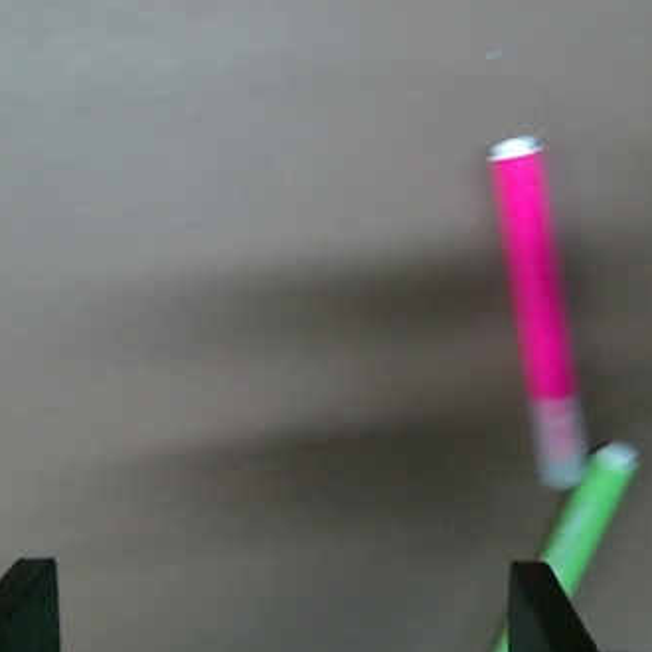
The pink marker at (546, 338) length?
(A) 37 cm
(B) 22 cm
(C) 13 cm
C
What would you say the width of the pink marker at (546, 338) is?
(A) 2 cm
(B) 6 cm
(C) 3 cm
A
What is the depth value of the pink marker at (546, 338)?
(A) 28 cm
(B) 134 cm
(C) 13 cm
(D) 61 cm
A
